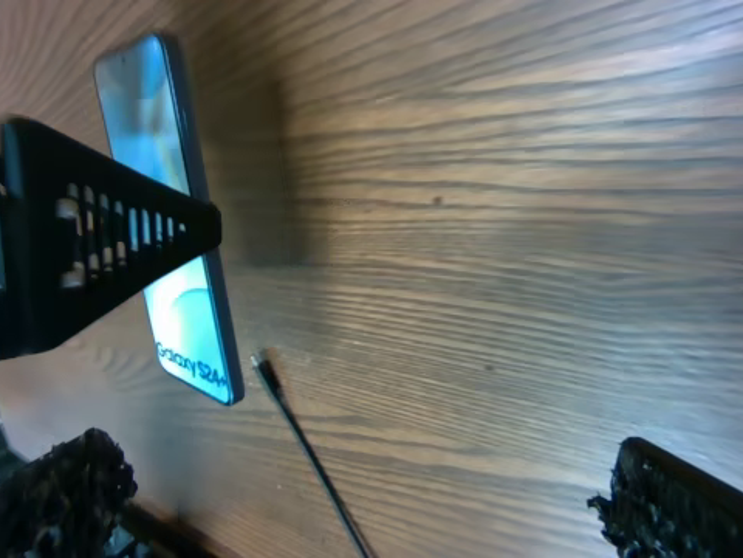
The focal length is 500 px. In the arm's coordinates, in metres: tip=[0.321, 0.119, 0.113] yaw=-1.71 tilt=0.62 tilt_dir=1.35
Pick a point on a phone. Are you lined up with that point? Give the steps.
Phone: pixel (140, 78)
Spot straight below the gripper: (564, 269)
Offset right in the picture ≈ -0.166 m
Offset up in the picture ≈ 0.068 m
Picture right, in the arm's axes = (cos(yaw), sin(yaw)) = (cos(-1.71), sin(-1.71)) = (-0.139, -0.990)
Picture up, in the arm's axes = (-sin(yaw), cos(yaw)) = (0.990, -0.139)
Move = offset right × picture right + offset up × picture up = -0.166 × (-0.139, -0.990) + 0.068 × (0.990, -0.139) = (0.090, 0.155) m
Target = tip + move = (0.321, 0.119) + (0.090, 0.155) = (0.411, 0.274) m
Distance to move = √(0.090² + 0.155²) = 0.179 m
Lined up (within 0.02 m)? 0.179 ≥ 0.02, so no
